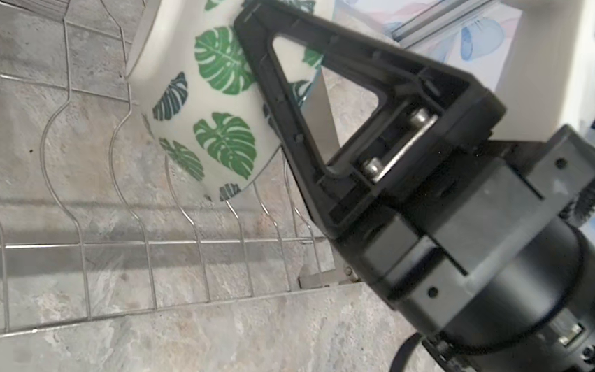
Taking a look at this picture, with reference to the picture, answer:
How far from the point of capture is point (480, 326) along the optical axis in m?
0.169

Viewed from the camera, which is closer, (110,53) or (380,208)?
(380,208)

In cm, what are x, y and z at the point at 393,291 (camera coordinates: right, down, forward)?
(2.6, 2.8, 14.0)

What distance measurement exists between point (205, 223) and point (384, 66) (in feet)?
0.719

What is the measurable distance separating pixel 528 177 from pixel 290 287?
0.286 m

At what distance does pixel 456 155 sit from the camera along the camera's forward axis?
154mm

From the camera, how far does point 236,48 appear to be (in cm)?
16.9

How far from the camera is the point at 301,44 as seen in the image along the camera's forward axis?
0.555ft

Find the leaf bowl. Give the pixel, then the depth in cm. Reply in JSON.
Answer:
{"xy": [213, 89], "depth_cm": 17.2}

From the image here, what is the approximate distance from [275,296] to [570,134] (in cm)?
28.3

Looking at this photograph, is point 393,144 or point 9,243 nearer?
point 393,144

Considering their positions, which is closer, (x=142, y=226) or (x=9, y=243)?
(x=9, y=243)

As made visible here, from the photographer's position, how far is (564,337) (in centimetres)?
16.5

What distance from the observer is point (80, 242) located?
26.6cm

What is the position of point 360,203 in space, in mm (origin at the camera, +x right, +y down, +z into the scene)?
(19, 5, 156)

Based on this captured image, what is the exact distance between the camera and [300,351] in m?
0.391

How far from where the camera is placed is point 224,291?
34.5 cm

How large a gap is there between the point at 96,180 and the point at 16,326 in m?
0.095
